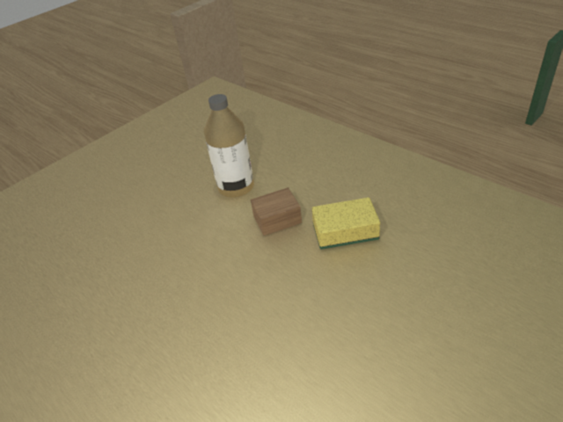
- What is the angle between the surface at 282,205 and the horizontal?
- Roughly 0°
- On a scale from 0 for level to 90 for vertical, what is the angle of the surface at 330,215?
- Roughly 0°
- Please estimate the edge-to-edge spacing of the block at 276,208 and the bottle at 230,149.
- Roughly 61 mm
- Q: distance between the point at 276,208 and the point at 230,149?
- Roughly 128 mm
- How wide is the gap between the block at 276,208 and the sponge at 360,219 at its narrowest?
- Roughly 18 mm
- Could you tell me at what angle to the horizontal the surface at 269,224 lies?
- Roughly 90°
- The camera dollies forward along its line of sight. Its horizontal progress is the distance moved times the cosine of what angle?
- Roughly 42°
